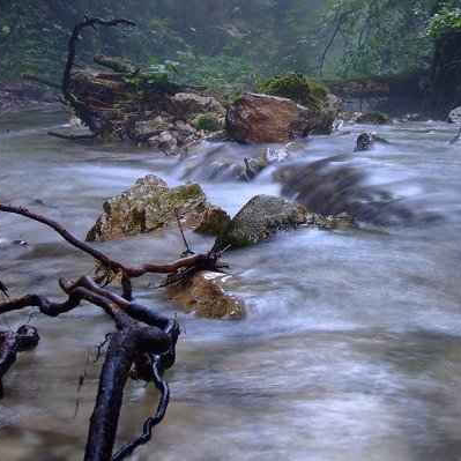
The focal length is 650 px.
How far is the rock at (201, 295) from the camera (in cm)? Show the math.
Edge pixels: (168, 296), (243, 302)
Real size ≈ 34.2 cm
Size in the image = sqrt((243 - 168)^2 + (302 - 296)^2) = 75 px
Depth = focal length * real size / size in the image = 650 * 34.2 / 75 = 296.4 cm
